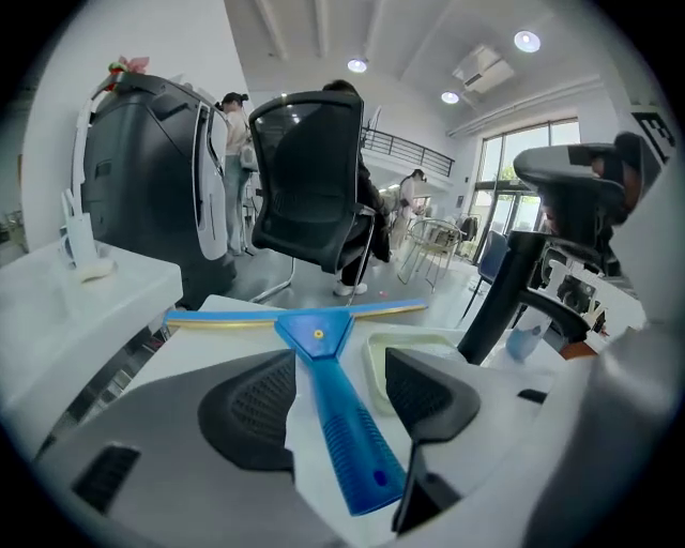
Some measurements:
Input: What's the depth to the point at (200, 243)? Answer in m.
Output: 0.643 m
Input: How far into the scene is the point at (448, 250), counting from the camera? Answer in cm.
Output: 219.4 cm
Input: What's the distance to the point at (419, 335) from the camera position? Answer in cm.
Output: 18.7 cm
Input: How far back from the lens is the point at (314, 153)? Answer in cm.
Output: 48.3 cm
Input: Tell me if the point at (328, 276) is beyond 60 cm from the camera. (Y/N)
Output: Y
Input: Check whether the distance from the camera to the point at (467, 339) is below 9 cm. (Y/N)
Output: N
